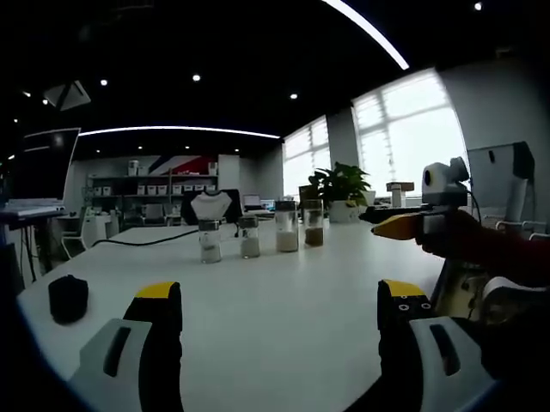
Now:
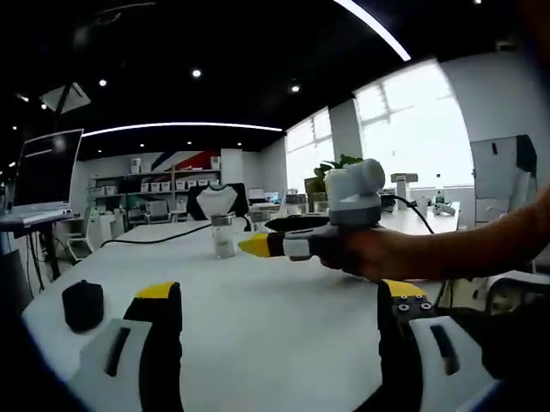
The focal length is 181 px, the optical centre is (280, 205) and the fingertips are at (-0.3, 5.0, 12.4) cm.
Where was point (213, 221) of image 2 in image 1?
[200, 226]
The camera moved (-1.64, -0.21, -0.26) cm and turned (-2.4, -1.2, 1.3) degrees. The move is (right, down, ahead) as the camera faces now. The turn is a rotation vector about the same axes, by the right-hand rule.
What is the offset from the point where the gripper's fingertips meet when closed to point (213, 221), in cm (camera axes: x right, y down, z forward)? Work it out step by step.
Same point in image 1: (200, 226)
Lens distortion: small
Corrected for the turn = (200, 226) rotated by (2.4, 1.2, -1.3) degrees = (205, 220)
Shift in x = 205 - 213 = -8 px, too small to triangulate
Depth: about 34.8 cm
Right of the camera: about -13.5 cm
Down from the camera: about 3.4 cm
Offset = (right, down, depth) - fingertips = (-13.5, 3.4, 34.8) - (-0.3, 5.0, 12.4) = (-13.2, -1.6, 22.4) cm
Between the fingers? no
